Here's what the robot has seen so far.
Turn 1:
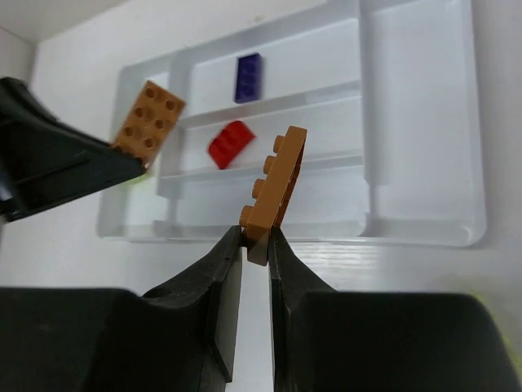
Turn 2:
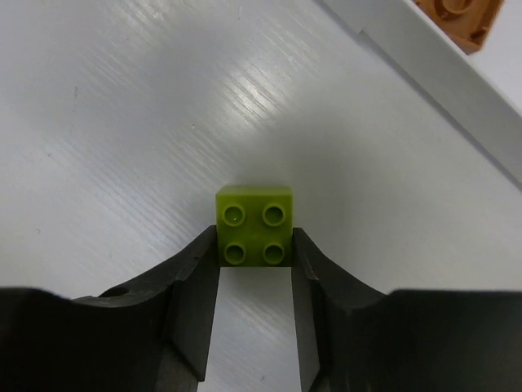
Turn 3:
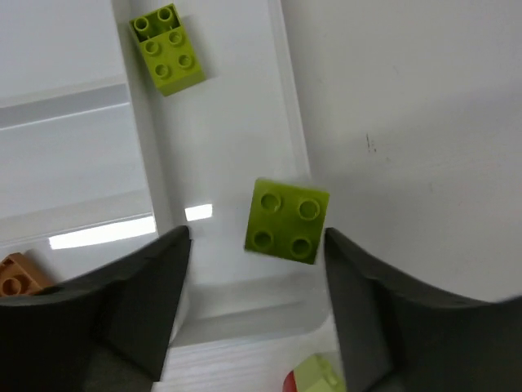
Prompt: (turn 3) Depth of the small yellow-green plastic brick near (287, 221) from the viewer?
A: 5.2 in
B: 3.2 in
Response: A: 5.2 in

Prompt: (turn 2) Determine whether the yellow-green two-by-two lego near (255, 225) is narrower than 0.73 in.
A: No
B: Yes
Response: A: No

